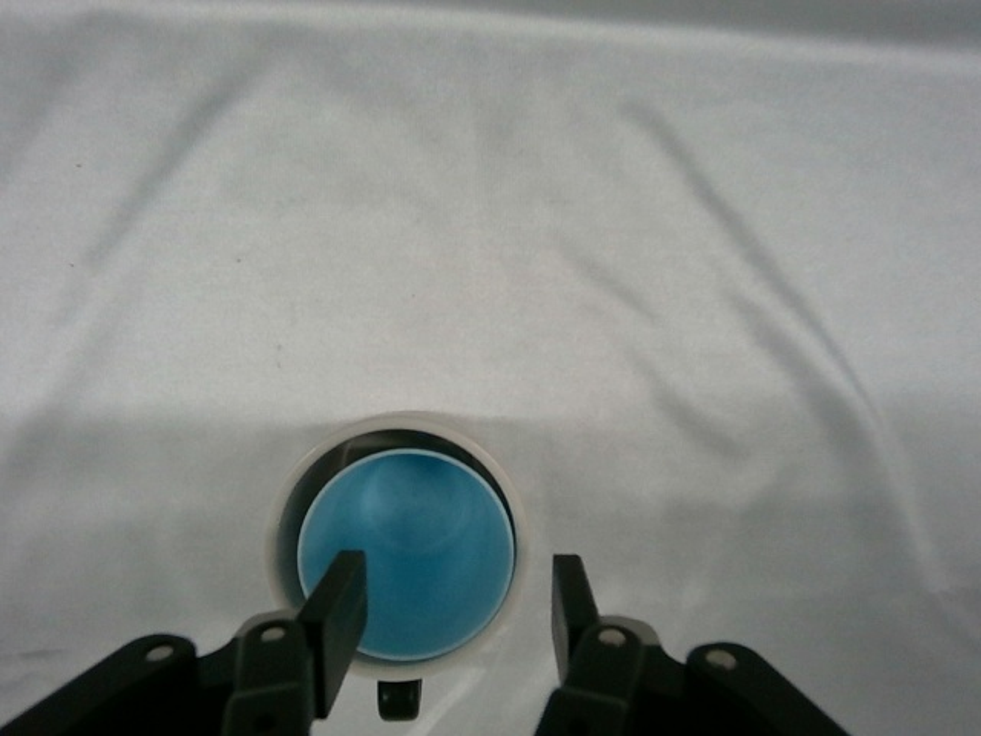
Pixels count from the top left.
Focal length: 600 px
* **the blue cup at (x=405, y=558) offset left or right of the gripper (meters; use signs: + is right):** -0.026
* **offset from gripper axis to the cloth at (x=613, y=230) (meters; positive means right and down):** [0.070, -0.123]
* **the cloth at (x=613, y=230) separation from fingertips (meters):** 0.204
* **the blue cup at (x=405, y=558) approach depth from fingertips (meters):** 0.075
